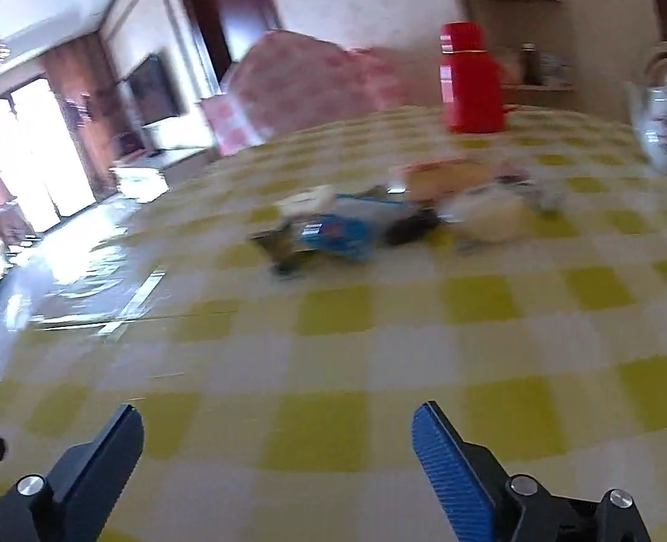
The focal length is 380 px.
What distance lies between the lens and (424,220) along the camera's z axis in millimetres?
360

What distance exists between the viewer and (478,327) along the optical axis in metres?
0.25

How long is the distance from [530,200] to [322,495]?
369 millimetres

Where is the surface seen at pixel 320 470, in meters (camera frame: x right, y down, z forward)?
(-0.004, 0.107, 0.182)

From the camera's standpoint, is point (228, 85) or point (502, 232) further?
point (228, 85)

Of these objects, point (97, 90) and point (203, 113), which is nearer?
point (203, 113)

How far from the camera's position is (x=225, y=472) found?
0.611ft

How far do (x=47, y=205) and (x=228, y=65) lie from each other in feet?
11.94

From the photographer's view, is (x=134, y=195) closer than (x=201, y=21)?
No

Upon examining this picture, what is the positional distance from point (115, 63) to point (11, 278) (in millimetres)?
3094

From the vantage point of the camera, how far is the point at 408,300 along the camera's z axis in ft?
0.97

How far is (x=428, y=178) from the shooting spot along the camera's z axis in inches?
15.20

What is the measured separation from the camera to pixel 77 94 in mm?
3892

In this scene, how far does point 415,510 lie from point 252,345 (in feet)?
0.57

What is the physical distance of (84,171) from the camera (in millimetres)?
4313

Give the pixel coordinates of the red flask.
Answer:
(472, 85)

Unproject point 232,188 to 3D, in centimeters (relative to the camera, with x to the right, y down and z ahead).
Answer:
(-18.0, -15.3, 65.7)

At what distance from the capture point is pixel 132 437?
8.9 centimetres
